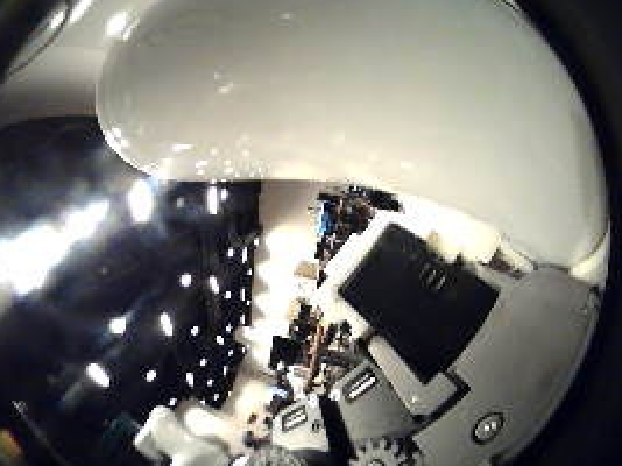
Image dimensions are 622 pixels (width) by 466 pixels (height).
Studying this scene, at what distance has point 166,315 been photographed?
267.1cm

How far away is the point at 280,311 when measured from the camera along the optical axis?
5.905 meters

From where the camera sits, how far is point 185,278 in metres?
3.170

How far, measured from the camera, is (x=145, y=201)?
6.475 ft

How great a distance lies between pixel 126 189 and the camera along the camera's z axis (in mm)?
1629
